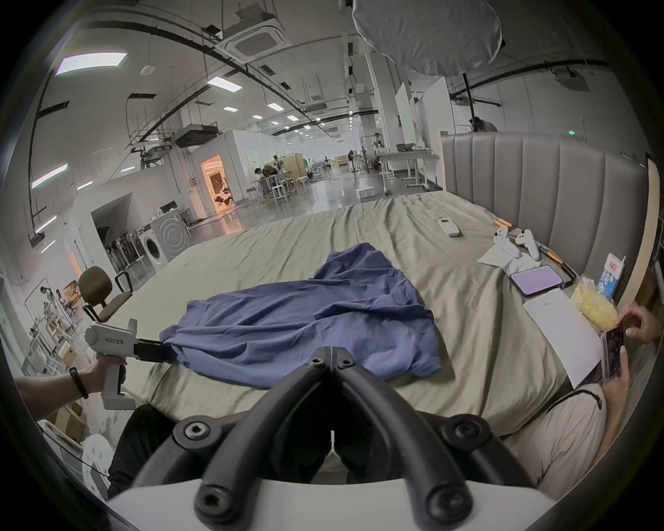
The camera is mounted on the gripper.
> Need depth of pixel (436, 385) from the camera. Report lengths in m.
0.220 metres
> How far back is pixel (330, 153) relative to pixel (411, 128), as seen by the camera? Report lengths in m.
3.767 metres
> Estimate depth: pixel (221, 411). Report lengths in m.
0.235 metres
> Tell me how far into the scene pixel (372, 362) sits, measured from the camera. Report lengths in m.
0.263 metres
> From this vantage point, how far off is pixel (259, 228)? Report lengths in m.
1.164 metres
